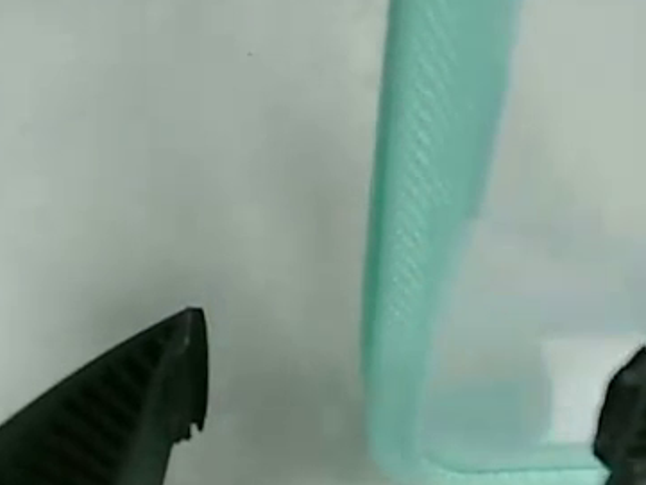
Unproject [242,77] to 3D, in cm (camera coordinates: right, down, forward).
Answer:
(-2.2, -4.6, 22.1)

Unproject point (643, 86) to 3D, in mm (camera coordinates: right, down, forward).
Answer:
(85, -42, 223)

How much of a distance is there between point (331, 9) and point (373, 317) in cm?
9.5

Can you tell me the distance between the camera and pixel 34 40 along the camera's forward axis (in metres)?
0.224

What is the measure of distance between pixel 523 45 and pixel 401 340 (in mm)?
95

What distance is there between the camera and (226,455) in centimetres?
17.6

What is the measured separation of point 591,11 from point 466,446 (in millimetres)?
131

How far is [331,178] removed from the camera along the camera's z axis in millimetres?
208

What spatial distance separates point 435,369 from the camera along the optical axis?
0.613 ft

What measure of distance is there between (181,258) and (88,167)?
3.7 cm

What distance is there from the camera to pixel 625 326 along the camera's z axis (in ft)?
0.633

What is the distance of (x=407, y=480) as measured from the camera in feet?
0.577

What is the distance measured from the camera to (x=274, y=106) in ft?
0.711

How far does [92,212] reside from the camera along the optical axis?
20.1cm

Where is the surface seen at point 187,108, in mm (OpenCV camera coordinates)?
(-37, -36, 216)

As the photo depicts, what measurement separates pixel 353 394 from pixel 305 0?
0.117 meters

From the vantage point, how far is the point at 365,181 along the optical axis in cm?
20.8
